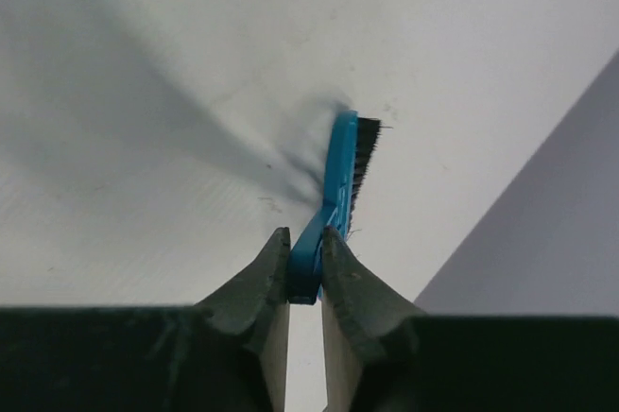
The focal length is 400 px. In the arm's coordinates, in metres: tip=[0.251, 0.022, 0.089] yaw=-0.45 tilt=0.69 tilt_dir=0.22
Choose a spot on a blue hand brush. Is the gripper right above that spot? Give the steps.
Blue hand brush: at (354, 130)
Spot straight below the gripper: (227, 165)
Gap right in the picture ≈ 0.075 m
Gap up in the picture ≈ 0.006 m
Picture right, in the arm's axes = (cos(yaw), sin(yaw)) = (cos(-0.45), sin(-0.45)) = (0.900, -0.435)
Picture up, in the arm's axes = (-sin(yaw), cos(yaw)) = (0.435, 0.900)
Move = gap right · picture right + gap up · picture up = 0.075 · (0.900, -0.435) + 0.006 · (0.435, 0.900) = (0.070, -0.027) m
Goal = tip + move = (0.251, 0.022) + (0.070, -0.027) = (0.321, -0.005) m
Distance to move = √(0.070² + (-0.027)²) = 0.075 m
Lined up (within 0.02 m)? 0.075 ≥ 0.02, so no
